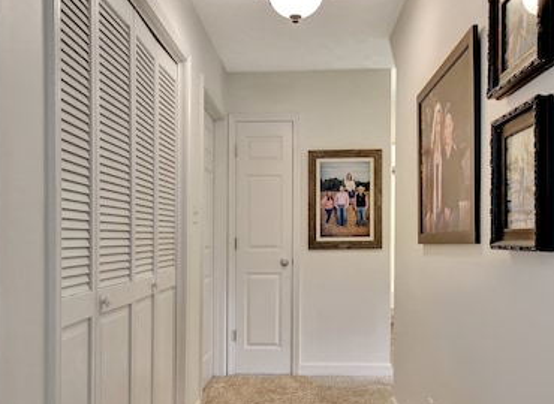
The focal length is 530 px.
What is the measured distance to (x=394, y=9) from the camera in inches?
134

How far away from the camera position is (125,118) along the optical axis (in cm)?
217

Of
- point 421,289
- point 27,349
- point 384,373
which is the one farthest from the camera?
point 384,373

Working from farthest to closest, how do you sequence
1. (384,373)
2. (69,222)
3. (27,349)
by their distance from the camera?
(384,373) → (69,222) → (27,349)

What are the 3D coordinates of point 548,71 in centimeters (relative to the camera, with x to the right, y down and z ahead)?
(65, -31, 133)

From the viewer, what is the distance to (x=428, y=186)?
2584 millimetres

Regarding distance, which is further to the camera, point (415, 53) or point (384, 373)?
point (384, 373)

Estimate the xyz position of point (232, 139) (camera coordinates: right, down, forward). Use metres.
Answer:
(-0.38, -0.52, 4.55)

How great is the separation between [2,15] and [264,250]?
345cm

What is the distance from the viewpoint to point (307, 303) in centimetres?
447

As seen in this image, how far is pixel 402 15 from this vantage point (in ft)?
11.1

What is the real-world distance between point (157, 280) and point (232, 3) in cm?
174

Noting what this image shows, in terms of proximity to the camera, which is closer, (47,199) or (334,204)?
(47,199)

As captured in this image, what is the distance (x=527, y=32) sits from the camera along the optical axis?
144 centimetres

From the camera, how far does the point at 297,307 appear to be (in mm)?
4465

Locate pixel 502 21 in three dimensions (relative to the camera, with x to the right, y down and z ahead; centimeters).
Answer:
(66, -52, 164)

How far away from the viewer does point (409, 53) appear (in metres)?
3.19

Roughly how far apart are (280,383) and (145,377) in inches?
78.2

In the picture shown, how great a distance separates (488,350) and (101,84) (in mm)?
1600

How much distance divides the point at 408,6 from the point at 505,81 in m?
1.80

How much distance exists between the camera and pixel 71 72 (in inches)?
65.4

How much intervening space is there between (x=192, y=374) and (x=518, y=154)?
2361mm

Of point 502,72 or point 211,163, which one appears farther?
point 211,163
